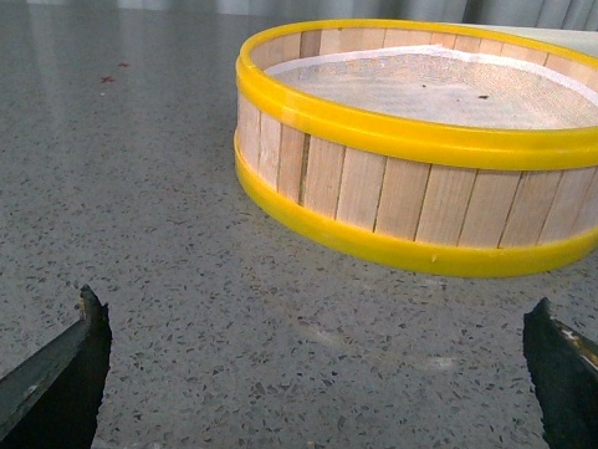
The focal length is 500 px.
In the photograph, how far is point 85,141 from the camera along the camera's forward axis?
31.6 cm

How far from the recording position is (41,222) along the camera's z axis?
0.770ft

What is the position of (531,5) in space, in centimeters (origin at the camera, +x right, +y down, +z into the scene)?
(33.0, -31.1, 72.0)

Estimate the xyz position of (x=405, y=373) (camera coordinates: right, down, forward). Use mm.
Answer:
(37, 52, 174)

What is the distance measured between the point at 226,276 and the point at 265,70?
0.16m

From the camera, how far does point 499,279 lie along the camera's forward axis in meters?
0.23

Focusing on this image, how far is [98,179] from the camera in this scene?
274mm

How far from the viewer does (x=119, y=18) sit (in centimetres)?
67.5

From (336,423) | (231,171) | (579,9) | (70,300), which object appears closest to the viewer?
(336,423)

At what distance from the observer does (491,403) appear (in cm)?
16.6

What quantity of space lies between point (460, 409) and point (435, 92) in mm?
248

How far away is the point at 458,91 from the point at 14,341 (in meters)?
0.32

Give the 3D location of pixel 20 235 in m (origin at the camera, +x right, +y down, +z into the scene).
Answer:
(-0.130, 0.005, 0.223)

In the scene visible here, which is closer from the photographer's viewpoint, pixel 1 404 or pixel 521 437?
pixel 1 404

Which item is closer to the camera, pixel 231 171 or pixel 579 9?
pixel 231 171

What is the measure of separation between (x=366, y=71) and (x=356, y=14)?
39.9cm

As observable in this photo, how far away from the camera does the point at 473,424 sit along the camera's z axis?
15.9 cm

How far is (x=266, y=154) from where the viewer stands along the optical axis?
24.2cm

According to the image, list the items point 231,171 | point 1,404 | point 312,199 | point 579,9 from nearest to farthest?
point 1,404
point 312,199
point 231,171
point 579,9

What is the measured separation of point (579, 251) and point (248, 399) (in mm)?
172

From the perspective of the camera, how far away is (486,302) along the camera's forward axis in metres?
0.21

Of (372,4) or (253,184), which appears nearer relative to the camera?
(253,184)

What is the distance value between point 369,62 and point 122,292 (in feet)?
0.88
